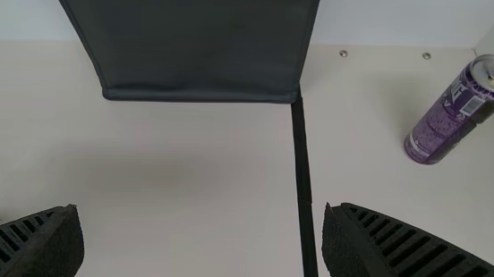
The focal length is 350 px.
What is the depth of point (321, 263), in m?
0.43
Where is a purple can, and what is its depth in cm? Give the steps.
Location: (482, 88)
Opposite edges: (444, 92), (476, 125)
Apparent size = sqrt((476 - 444)**2 + (125 - 92)**2) = 46 px
Physical size ~ 5.2 cm
Distance from the camera = focal length * physical size / apparent size = 350 * 5.2 / 46 = 39.6 cm
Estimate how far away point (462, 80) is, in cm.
38.5
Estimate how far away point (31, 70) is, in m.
0.55
